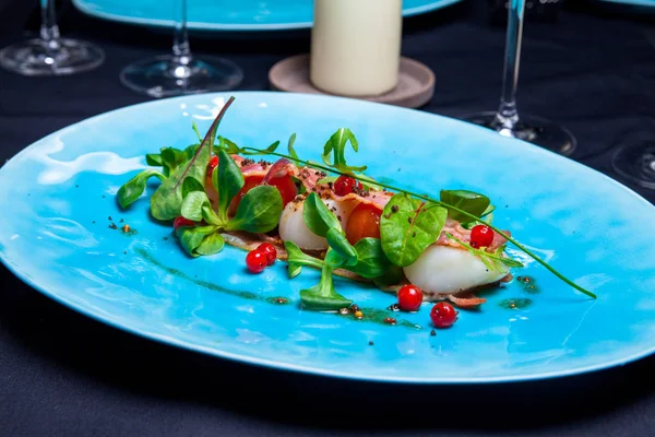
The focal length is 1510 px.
Between the white scallop at (451, 270) and the wooden coaster at (400, 96), the nearer to the camera turns out to be the white scallop.
From the lens, the cherry tomato half at (364, 223) is about 0.625 meters away.
The depth of the arugula leaf at (192, 168) is 0.651 meters.
Looking through the camera, the salad on plate at (330, 222) is about 0.614 meters away.
Between the spot at (151, 63) and the spot at (465, 235), the nearer to the camera turns out to be the spot at (465, 235).
The camera sees the spot at (179, 298) at a depth of 0.590 meters.
The distance from the camera to the spot at (560, 252) comes out to 0.631 meters.
